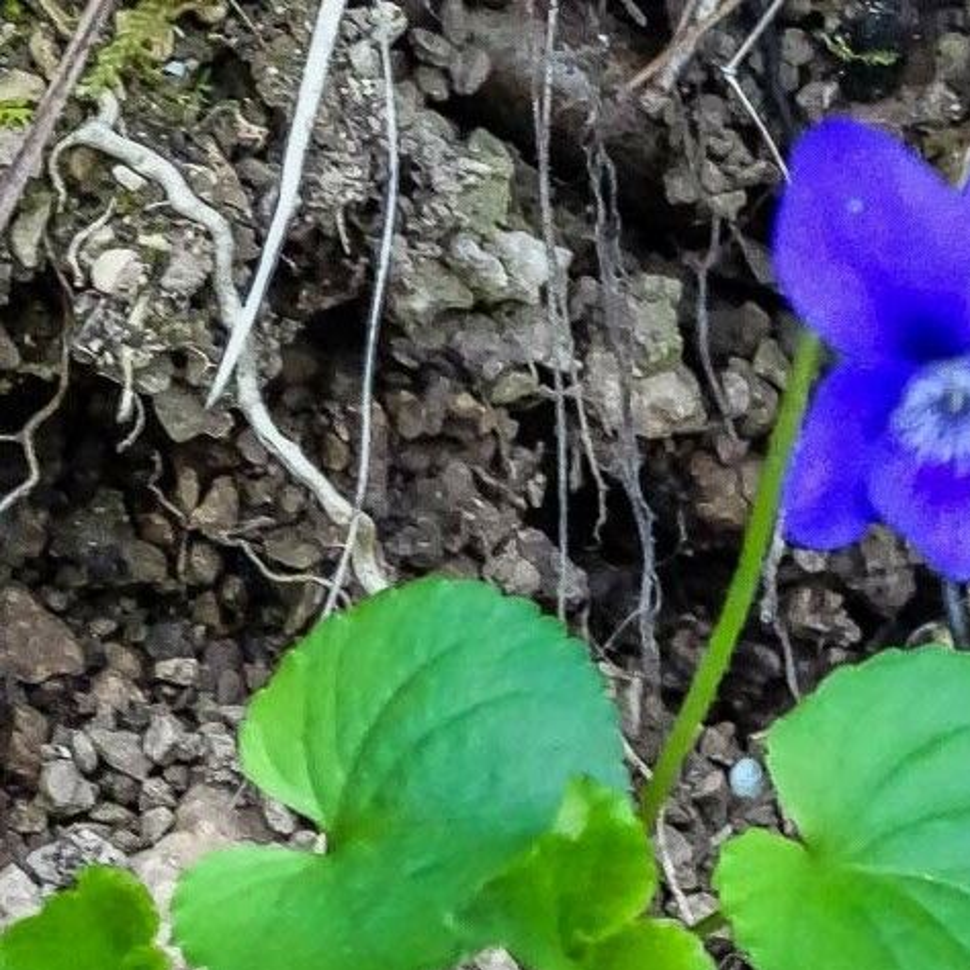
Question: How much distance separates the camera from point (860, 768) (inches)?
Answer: 6.1 inches or so.

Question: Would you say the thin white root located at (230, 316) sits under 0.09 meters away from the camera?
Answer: no

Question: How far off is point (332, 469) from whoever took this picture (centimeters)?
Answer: Looks like 18.1 centimeters.

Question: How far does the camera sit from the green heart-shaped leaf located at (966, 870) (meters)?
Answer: It's 0.151 meters away.

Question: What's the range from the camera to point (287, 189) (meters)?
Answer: The camera is 0.174 meters from point (287, 189).

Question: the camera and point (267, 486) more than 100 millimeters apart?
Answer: yes

